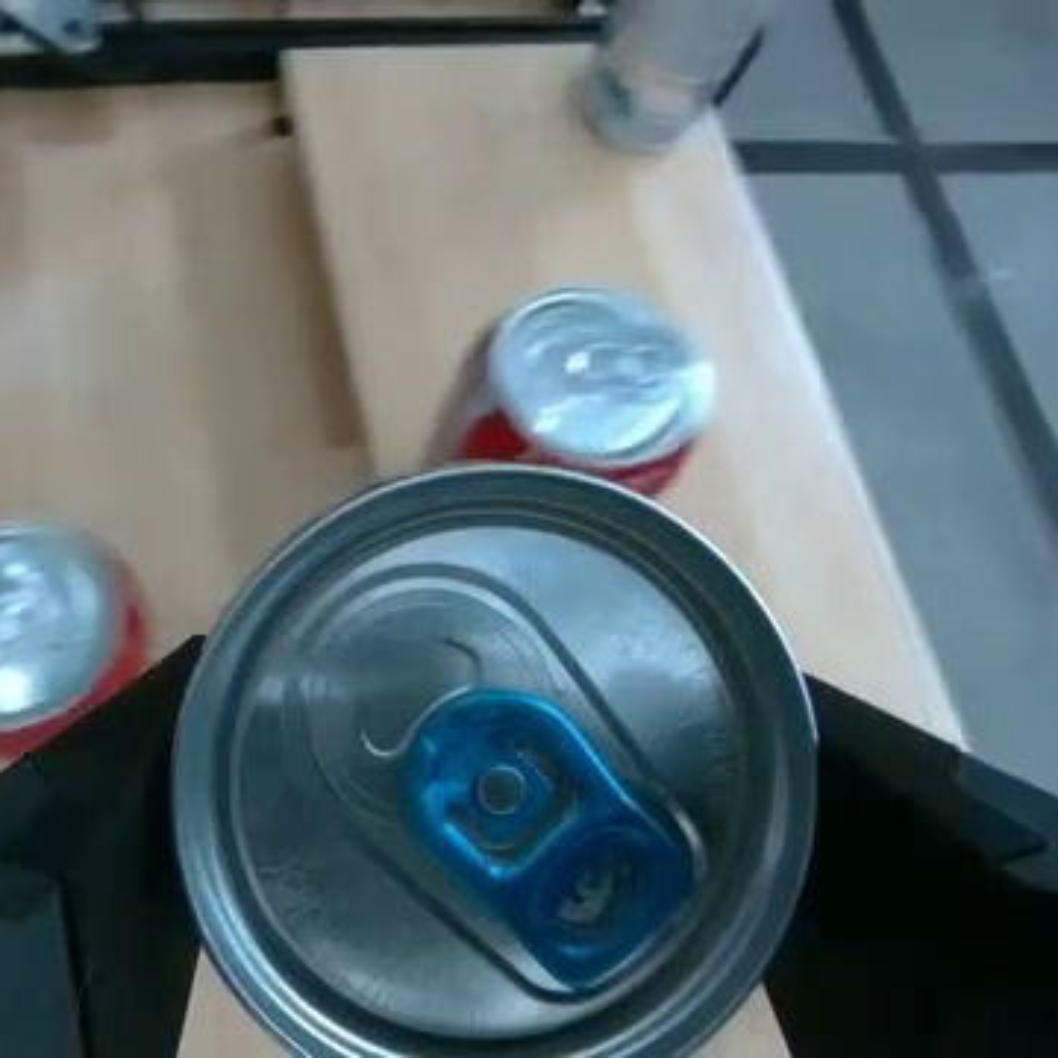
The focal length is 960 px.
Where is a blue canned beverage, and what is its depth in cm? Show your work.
Position in the image: (498, 733)
Endpoints: (174, 759), (812, 759)
Span in pixels = 812 - 174 = 638 px
Actual span ~ 5.2 cm
Depth = focal length * actual span / span in pixels = 960 * 5.2 / 638 = 7.8 cm
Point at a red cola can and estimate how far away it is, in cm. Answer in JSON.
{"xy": [22, 618], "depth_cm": 24.2}
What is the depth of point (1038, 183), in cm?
177.0
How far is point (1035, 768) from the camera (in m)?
1.331
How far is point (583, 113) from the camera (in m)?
0.437
